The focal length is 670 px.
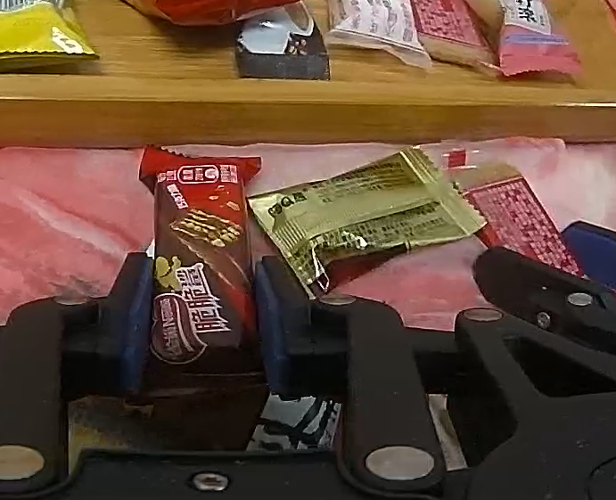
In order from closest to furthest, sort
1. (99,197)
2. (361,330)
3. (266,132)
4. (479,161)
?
(361,330)
(99,197)
(266,132)
(479,161)

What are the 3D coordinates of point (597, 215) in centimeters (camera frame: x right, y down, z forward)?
(12.1, -0.9, 25.9)

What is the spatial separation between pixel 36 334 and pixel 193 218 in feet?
0.192

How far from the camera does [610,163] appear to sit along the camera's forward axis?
0.280 metres

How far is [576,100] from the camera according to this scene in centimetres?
25.5

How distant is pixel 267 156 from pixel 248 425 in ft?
0.312

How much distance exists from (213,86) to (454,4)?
15.5cm

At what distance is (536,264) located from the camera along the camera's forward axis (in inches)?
7.90

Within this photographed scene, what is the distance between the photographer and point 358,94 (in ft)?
0.722

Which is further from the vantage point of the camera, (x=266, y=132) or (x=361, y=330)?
(x=266, y=132)

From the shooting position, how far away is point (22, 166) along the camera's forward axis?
192mm

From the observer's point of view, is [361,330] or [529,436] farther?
[361,330]

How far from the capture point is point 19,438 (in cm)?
6.6

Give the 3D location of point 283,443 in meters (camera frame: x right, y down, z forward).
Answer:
(-0.005, 0.049, 0.164)

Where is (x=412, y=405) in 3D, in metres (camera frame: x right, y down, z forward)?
(0.013, 0.019, 0.080)

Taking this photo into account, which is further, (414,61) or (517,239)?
(414,61)

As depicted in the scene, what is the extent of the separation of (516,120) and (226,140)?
0.117m

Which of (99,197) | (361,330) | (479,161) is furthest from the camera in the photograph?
(479,161)

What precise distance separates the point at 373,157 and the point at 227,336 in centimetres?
12.5

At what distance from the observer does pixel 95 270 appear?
0.605 feet

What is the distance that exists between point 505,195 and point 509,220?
0.012 metres

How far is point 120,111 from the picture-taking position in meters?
0.194

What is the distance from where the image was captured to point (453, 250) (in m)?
0.226
